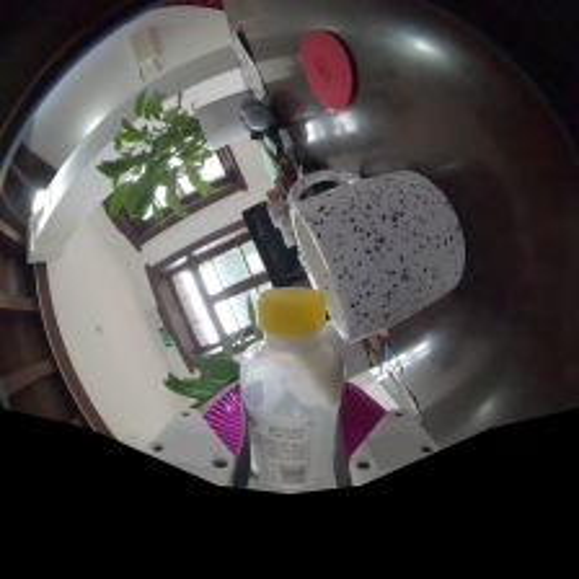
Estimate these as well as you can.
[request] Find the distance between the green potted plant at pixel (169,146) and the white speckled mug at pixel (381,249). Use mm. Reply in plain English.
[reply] Roughly 637 mm in a straight line.
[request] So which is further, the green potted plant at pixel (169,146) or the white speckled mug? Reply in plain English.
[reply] That would be the green potted plant.
